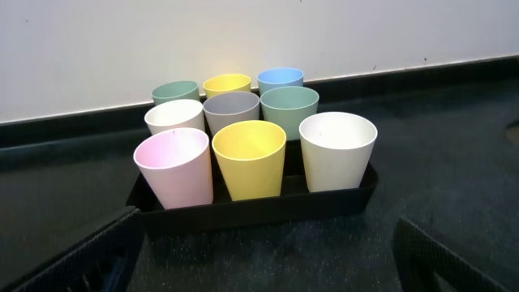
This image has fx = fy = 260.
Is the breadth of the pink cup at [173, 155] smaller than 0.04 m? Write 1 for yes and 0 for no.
0
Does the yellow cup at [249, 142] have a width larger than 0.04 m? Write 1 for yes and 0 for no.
1
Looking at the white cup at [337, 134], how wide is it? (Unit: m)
0.066 m
